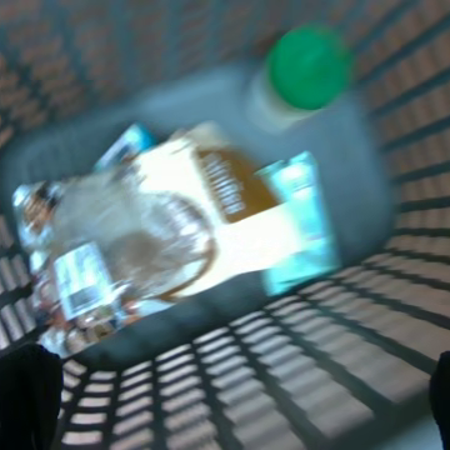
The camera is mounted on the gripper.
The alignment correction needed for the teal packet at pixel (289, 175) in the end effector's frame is 0.044 meters right and 0.059 meters down.
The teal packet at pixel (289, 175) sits 0.321 meters from the gripper's fingertips.
